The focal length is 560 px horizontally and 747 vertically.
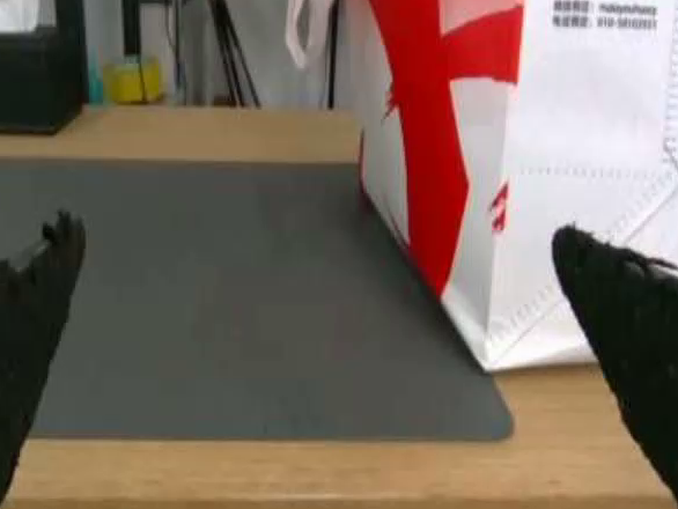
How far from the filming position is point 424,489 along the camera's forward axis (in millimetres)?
286

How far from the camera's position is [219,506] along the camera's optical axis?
0.27 meters

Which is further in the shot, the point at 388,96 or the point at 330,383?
the point at 388,96

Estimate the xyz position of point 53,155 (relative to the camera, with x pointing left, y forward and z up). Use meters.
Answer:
(0.332, 0.617, 0.086)

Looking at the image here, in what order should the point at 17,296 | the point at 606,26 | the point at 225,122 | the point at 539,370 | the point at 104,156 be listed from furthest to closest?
1. the point at 225,122
2. the point at 104,156
3. the point at 539,370
4. the point at 606,26
5. the point at 17,296

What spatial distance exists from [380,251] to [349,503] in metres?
0.22

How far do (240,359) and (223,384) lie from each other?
24 mm

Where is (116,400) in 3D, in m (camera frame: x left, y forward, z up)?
(0.127, 0.308, -0.063)

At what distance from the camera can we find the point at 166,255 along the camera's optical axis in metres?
0.45

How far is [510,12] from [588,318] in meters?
0.23

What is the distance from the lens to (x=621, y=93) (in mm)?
326

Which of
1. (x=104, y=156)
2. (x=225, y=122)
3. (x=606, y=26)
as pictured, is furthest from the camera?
(x=225, y=122)

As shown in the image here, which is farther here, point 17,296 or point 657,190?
point 657,190

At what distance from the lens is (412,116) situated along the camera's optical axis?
36.7 centimetres

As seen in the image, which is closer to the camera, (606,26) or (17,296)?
(17,296)

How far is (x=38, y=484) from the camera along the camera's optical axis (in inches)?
10.18

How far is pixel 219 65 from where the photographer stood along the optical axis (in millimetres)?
2802

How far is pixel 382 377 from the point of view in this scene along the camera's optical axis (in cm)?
34.8

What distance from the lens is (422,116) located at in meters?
0.36

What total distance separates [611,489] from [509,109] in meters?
0.16

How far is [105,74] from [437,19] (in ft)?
2.94

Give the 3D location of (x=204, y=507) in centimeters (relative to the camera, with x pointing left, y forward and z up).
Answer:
(6.5, 26.7, -9.2)

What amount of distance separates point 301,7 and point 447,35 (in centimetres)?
14.9
